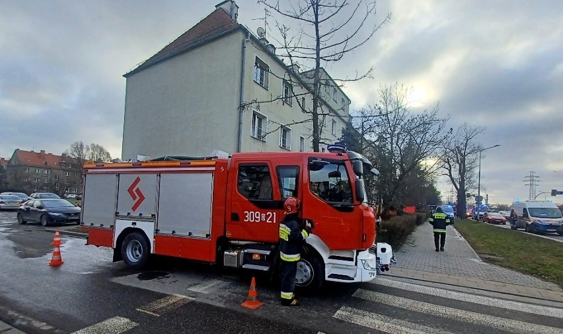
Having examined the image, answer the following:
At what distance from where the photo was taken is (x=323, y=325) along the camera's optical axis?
4.34m

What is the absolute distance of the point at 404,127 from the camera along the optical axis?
14.0 m

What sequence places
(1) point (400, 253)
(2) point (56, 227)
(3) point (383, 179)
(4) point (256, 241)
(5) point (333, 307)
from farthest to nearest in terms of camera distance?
(2) point (56, 227) > (3) point (383, 179) > (1) point (400, 253) > (4) point (256, 241) > (5) point (333, 307)

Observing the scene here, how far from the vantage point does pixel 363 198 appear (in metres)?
5.38

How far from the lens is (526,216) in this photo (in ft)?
74.9

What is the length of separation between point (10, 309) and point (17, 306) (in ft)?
0.36

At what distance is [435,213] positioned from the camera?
11367 millimetres

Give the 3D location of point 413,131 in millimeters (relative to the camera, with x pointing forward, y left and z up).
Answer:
(13953, -5940, 1608)

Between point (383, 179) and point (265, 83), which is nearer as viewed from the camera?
point (383, 179)

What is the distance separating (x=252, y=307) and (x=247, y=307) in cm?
8

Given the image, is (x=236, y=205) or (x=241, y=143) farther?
(x=241, y=143)

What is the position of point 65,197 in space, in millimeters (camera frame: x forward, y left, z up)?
(59625, 41538, -5852)

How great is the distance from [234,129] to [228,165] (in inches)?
364

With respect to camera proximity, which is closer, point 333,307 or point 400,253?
point 333,307

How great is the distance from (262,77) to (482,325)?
15.5 metres

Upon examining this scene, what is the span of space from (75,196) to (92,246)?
61.1 metres

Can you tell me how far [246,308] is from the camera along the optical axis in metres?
4.88

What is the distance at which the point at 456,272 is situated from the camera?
320 inches

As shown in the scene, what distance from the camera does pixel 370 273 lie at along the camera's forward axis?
5.41m

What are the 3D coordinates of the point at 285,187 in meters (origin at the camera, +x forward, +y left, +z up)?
(5.85, -0.07, -0.39)

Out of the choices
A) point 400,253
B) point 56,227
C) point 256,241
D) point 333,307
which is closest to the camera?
point 333,307

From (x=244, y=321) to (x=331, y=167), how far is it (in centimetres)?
293

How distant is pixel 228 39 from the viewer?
1606cm
